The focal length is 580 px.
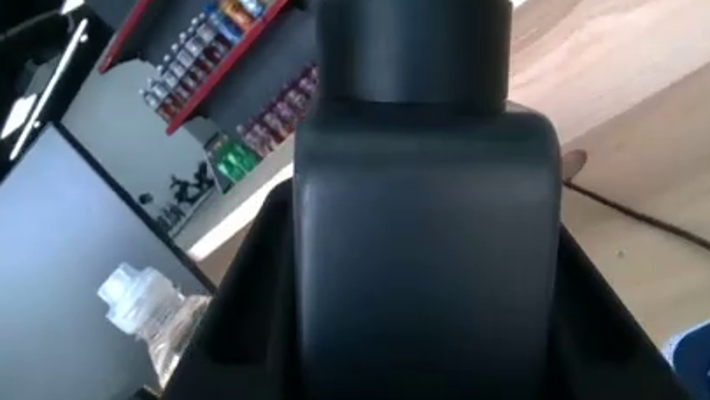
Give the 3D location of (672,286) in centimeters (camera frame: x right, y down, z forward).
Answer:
(18.0, 4.9, 32.3)

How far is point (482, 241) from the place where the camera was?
0.07 meters

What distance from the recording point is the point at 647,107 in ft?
1.53

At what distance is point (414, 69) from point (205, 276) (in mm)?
590

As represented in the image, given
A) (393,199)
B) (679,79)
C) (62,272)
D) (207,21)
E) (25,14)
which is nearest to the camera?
(393,199)

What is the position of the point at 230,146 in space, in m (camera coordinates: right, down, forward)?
(-0.480, -0.206, 2.239)

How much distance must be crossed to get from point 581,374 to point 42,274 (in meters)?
0.68

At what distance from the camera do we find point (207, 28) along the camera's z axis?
2015 millimetres

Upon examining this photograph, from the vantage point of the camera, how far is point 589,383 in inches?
2.96

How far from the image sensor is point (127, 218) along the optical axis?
0.61 m

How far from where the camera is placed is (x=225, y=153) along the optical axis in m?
2.25

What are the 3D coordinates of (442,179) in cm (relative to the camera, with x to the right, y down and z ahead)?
(1.1, -0.2, 7.2)

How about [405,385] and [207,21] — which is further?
[207,21]

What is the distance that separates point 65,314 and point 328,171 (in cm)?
69.1

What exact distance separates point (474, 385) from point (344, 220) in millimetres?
29

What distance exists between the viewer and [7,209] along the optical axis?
2.018 ft

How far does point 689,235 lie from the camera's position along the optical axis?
0.34 meters

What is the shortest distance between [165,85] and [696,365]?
2164 millimetres

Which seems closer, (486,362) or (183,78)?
(486,362)

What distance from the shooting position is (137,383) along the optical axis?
699 millimetres

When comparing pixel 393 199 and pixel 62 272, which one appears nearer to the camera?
pixel 393 199

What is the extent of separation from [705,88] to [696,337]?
0.29m

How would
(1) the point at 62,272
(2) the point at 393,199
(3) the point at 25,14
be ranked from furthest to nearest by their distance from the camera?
(3) the point at 25,14
(1) the point at 62,272
(2) the point at 393,199
